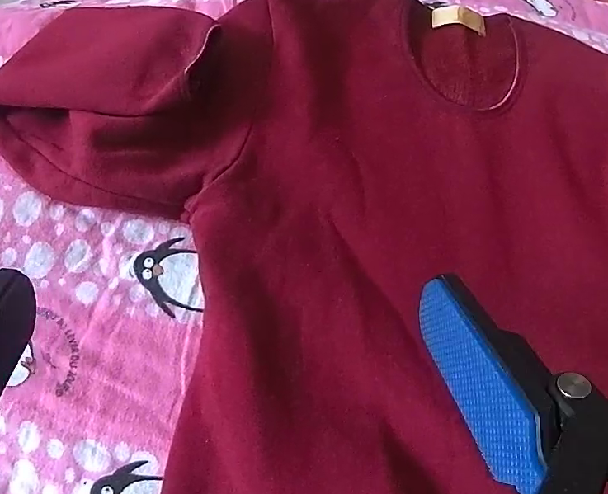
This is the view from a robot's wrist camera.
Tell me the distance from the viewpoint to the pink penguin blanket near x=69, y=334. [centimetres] Roughly 25.7cm from the viewpoint.
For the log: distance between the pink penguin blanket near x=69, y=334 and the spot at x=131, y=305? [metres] It's about 0.039m.
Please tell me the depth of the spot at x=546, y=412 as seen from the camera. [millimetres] 75mm, roughly.
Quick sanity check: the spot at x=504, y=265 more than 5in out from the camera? Yep
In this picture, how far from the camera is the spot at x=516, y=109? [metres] 0.338m or so.
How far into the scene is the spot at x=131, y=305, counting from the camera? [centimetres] That's 27.3cm.
